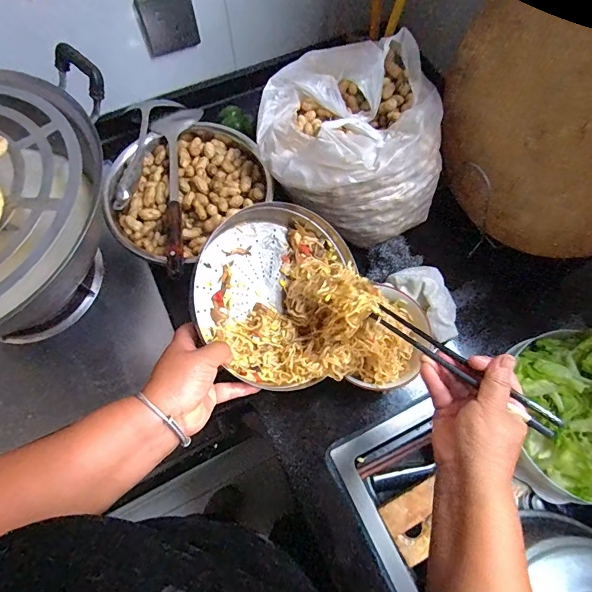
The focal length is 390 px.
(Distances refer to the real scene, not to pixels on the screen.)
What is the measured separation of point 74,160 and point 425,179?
445 mm

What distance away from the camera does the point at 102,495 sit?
305mm

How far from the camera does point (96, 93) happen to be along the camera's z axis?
45.0 cm

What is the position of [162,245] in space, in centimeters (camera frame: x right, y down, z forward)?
(-18.6, -7.1, 53.9)

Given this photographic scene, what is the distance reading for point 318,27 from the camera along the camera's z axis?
706mm

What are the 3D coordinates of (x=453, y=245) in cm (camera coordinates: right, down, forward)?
(25.6, -8.2, 62.7)

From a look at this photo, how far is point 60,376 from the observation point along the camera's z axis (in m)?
0.547

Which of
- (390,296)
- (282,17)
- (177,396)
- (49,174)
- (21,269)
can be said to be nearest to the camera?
(177,396)

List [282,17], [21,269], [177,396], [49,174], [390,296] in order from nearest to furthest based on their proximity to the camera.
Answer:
1. [177,396]
2. [21,269]
3. [49,174]
4. [390,296]
5. [282,17]

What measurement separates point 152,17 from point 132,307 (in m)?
0.438

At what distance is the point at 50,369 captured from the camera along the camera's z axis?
1.798 feet

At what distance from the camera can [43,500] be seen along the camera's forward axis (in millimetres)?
273

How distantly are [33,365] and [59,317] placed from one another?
7.4 centimetres

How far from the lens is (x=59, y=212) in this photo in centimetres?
40.9

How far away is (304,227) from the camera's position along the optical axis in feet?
1.624

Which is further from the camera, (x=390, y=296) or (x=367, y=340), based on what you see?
(x=390, y=296)

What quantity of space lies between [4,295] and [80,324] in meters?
0.213

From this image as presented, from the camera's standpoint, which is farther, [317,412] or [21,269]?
[317,412]

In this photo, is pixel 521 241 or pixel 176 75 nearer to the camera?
pixel 521 241

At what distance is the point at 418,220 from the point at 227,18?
45.8 centimetres

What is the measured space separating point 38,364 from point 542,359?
27.34 inches

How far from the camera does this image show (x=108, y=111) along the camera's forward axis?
0.677 metres

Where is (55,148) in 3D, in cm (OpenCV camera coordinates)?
(-27.8, -17.0, 44.6)
